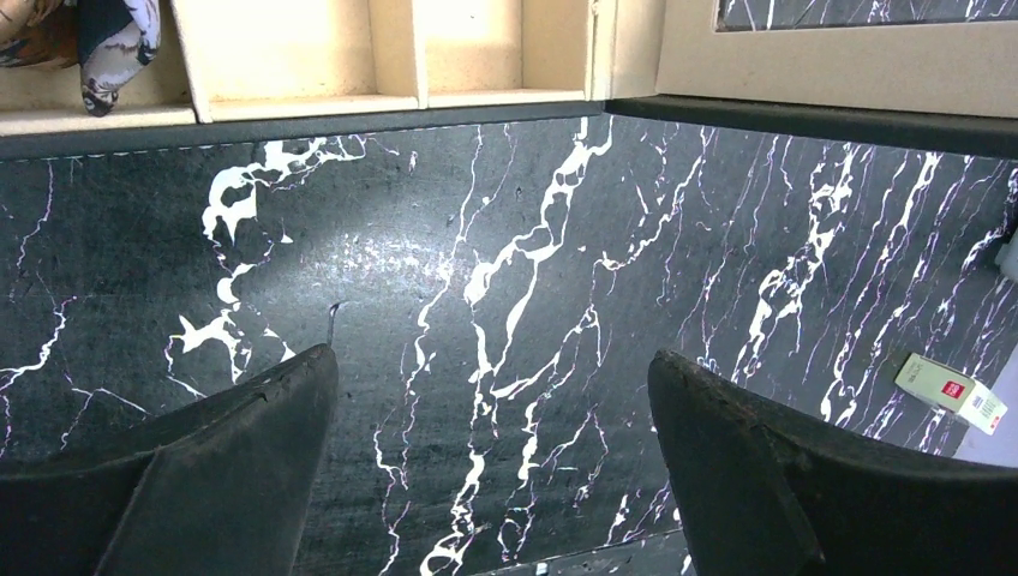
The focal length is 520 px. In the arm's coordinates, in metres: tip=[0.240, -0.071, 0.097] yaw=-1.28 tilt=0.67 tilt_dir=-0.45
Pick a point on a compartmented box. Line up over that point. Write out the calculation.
Compartmented box: at (263, 59)
Where the gripper would land: (399, 266)
Offset right in the picture ≈ -0.041 m
Offset up in the picture ≈ 0.080 m
Picture right, in the arm's axes = (cos(yaw), sin(yaw)) = (cos(-1.28), sin(-1.28)) = (0.287, -0.958)
Picture up, in the arm's axes = (-sin(yaw), cos(yaw)) = (0.958, 0.287)
Move = offset right × picture right + offset up × picture up = -0.041 × (0.287, -0.958) + 0.080 × (0.958, 0.287) = (0.065, 0.062) m
Target = tip + move = (0.240, -0.071) + (0.065, 0.062) = (0.305, -0.009) m
Length of the move = √(0.065² + 0.062²) = 0.090 m
Lined up to begin with (within 0.02 m)? 0.090 ≥ 0.02, so no
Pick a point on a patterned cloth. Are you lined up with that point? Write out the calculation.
Patterned cloth: at (58, 33)
Where the gripper would land: (399, 266)
Offset right in the picture ≈ -0.086 m
Offset up in the picture ≈ 0.084 m
Picture right, in the arm's axes = (cos(yaw), sin(yaw)) = (cos(-1.28), sin(-1.28)) = (0.287, -0.958)
Picture up, in the arm's axes = (-sin(yaw), cos(yaw)) = (0.958, 0.287)
Move = offset right × picture right + offset up × picture up = -0.086 × (0.287, -0.958) + 0.084 × (0.958, 0.287) = (0.056, 0.106) m
Target = tip + move = (0.240, -0.071) + (0.056, 0.106) = (0.296, 0.035) m
Length of the move = √(0.056² + 0.106²) = 0.120 m
Lined up (within 0.02 m)? 0.120 ≥ 0.02, so no
